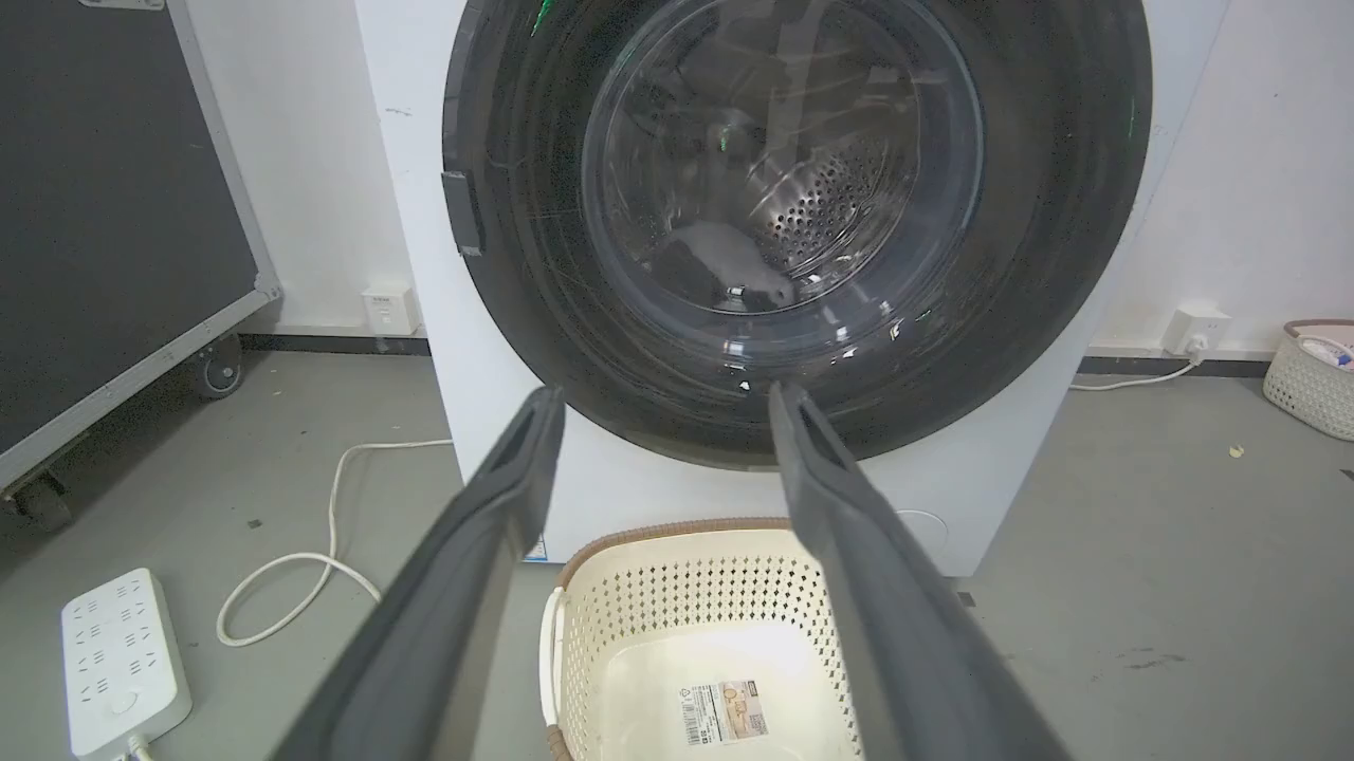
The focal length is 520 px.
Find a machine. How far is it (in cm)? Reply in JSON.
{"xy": [745, 193], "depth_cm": 44.7}
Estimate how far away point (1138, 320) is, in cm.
102.1
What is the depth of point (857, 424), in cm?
46.1
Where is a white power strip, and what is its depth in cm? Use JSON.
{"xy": [129, 701], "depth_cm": 48.9}
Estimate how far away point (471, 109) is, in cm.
35.4
